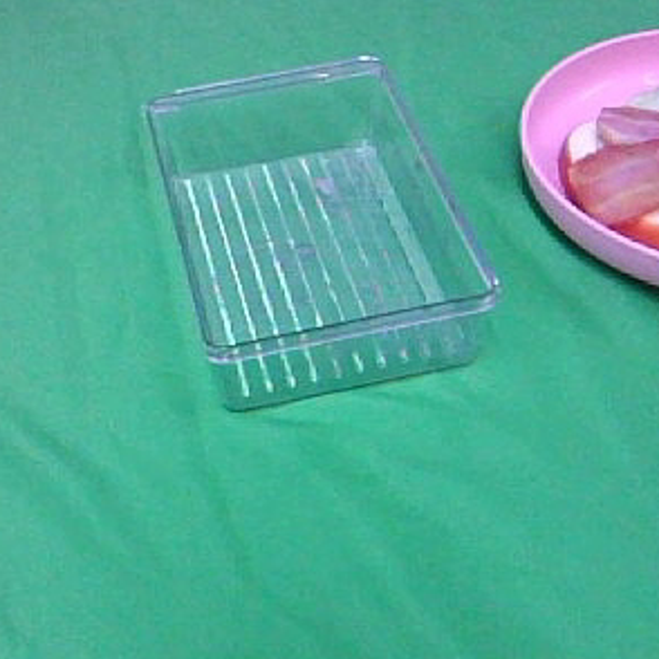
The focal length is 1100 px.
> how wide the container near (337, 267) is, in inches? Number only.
5.4
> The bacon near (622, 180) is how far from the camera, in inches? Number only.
22.1
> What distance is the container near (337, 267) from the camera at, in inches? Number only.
22.1
